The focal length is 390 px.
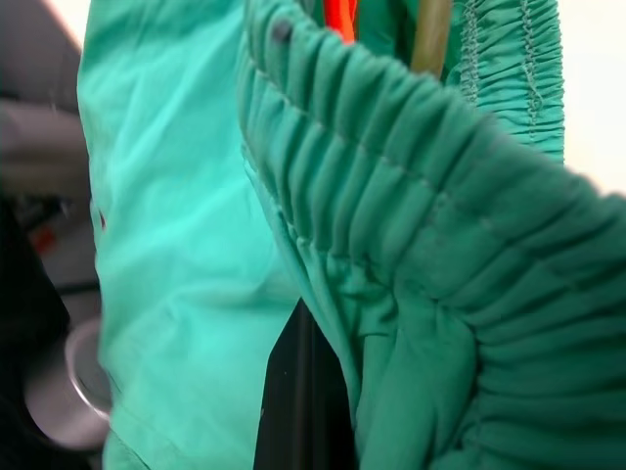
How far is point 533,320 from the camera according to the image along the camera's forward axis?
63 mm

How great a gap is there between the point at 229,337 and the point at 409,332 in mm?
61

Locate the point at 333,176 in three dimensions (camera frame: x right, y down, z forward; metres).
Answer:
(0.004, -0.009, 0.063)

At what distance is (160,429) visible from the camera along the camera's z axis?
0.365ft

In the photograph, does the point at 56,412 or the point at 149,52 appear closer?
the point at 149,52

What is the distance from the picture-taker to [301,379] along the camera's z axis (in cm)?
6.1

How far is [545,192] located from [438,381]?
0.033 m

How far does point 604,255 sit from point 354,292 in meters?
0.039

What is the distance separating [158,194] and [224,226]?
0.029m

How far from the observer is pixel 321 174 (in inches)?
2.47

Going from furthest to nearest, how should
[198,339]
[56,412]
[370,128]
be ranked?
[56,412] > [198,339] > [370,128]

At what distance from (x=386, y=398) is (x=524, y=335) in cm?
2.5

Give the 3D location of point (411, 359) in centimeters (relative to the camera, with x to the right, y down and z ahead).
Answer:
(1.7, 2.0, 6.2)

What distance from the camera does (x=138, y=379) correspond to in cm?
11.8

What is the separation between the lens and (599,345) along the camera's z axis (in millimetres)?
61

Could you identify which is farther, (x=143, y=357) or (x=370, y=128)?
(x=143, y=357)

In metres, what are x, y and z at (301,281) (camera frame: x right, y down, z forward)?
(-0.001, 0.009, 0.071)

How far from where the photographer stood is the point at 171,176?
129 mm

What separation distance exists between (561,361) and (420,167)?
0.039 metres

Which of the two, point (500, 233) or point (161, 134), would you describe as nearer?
point (500, 233)

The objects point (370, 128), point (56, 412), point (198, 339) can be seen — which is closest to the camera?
point (370, 128)

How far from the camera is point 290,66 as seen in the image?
0.059m

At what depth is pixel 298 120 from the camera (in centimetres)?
6.2
